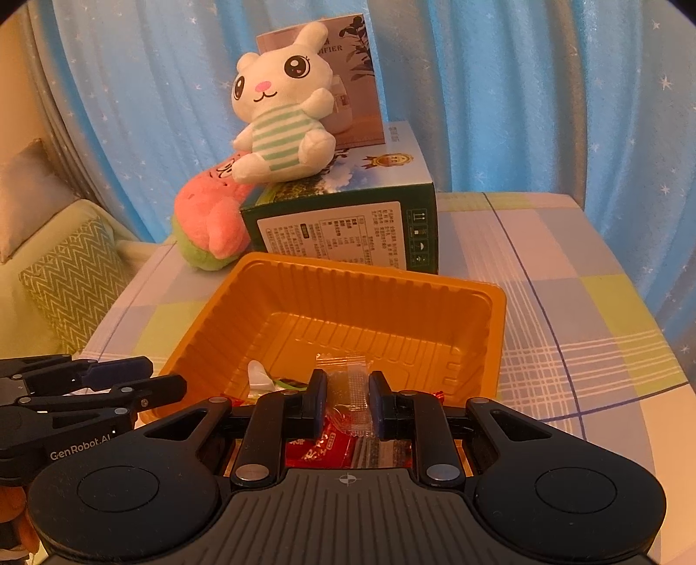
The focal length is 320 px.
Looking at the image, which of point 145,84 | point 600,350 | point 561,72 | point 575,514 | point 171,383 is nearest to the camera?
point 575,514

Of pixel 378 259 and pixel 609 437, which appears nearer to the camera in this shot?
pixel 609 437

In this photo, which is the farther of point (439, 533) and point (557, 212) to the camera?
point (557, 212)

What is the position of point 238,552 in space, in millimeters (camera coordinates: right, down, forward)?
(-16, 38, 36)

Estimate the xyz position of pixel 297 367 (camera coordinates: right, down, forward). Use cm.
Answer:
(-5.0, 6.6, 31.8)

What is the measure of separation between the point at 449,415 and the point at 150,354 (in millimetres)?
409

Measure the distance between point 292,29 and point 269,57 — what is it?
0.07 metres

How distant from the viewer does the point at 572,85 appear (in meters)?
0.33

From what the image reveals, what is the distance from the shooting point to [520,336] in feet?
0.97

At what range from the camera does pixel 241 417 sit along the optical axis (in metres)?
0.09

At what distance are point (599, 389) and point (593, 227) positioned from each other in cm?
29.6

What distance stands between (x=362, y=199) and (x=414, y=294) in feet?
0.35

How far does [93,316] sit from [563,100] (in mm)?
1404

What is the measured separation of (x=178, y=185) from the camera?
91.7 centimetres

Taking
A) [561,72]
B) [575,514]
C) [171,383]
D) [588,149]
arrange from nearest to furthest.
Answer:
[575,514] → [171,383] → [561,72] → [588,149]

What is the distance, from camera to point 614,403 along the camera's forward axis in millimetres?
217

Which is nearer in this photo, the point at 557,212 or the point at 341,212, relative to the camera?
the point at 341,212

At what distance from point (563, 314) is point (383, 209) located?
228mm

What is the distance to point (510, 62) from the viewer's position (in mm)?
407

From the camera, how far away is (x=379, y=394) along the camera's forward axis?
106 millimetres

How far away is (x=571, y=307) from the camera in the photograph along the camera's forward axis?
0.997 feet

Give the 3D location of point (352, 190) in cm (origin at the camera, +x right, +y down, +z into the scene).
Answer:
(0.4, -10.7, 30.3)

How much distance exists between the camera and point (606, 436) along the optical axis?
201 millimetres
